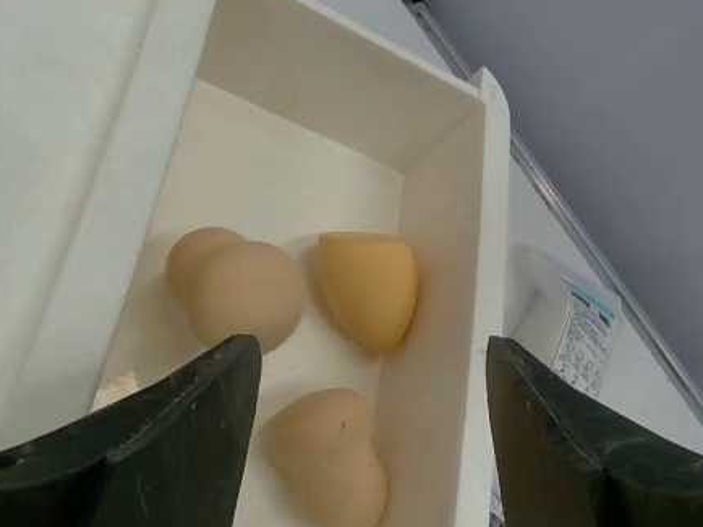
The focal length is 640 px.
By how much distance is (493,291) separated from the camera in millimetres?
236

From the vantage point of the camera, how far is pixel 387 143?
30.5 centimetres

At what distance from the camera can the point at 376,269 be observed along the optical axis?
0.824 ft

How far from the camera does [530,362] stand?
120 mm

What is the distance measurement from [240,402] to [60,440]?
51 mm

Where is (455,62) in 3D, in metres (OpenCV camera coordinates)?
(0.106, -0.202, 0.640)

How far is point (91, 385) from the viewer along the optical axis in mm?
144

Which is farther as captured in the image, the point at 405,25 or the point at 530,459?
the point at 405,25

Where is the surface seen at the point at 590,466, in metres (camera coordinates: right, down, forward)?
(0.028, 0.023, 0.071)

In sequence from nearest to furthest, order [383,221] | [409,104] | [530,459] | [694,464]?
[694,464]
[530,459]
[409,104]
[383,221]

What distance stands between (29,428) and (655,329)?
1.952ft

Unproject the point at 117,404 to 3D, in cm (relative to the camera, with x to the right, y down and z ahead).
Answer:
(-3.6, 2.2, 10.1)

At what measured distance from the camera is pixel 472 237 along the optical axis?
0.814 ft

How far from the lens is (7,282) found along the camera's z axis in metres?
0.152

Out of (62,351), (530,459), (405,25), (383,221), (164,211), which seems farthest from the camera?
(405,25)

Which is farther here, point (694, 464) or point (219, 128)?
point (219, 128)

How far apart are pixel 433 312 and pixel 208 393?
15.3cm

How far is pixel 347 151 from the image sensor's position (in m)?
0.311

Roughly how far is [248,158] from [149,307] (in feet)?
0.271

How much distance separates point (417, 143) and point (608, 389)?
34.0 cm

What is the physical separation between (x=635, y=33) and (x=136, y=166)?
49.2 centimetres

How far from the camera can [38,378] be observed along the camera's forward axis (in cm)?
14.0

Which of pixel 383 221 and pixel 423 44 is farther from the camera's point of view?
pixel 423 44
